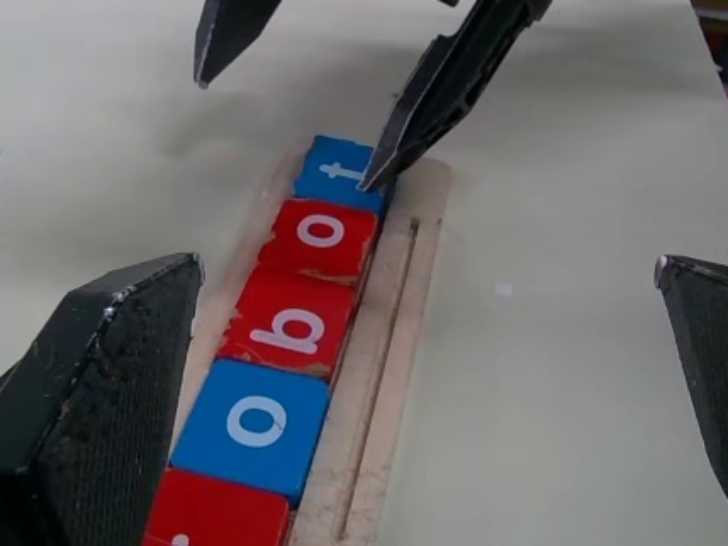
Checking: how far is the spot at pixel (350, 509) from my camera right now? Approximately 15.5 cm
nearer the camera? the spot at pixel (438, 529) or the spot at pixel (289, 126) The spot at pixel (438, 529)
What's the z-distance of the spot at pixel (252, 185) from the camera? Approximately 22.9 cm
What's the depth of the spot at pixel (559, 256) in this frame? Approximately 21.3 cm
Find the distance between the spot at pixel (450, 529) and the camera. Approximately 15.7 cm
